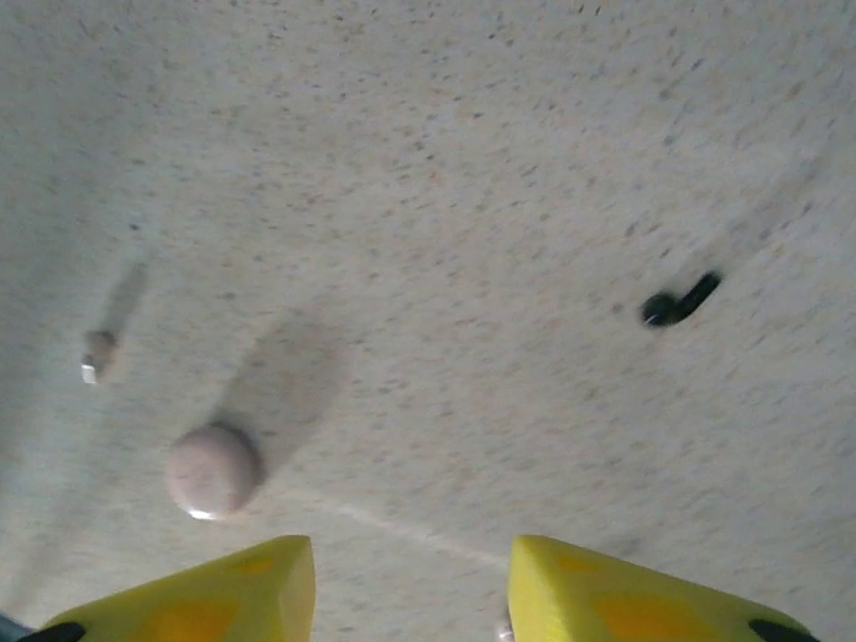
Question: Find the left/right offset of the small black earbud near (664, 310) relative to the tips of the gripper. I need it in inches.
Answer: right: 4.0 in

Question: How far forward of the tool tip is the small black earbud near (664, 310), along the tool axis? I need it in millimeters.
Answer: 140 mm

